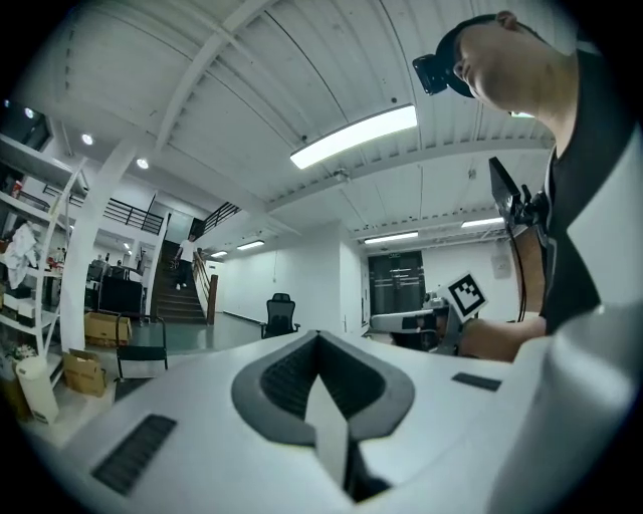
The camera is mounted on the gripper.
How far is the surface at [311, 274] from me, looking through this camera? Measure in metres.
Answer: I'd estimate 3.448 metres.
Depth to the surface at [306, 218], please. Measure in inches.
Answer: 133.0 inches from the camera.
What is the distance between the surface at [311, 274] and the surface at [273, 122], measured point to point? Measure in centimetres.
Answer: That's roughly 286.8 centimetres.
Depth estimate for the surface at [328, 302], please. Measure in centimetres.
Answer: Depth: 308.5 centimetres.
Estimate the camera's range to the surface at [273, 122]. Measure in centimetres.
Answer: About 127.8 centimetres from the camera.
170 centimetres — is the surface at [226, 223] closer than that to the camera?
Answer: nope
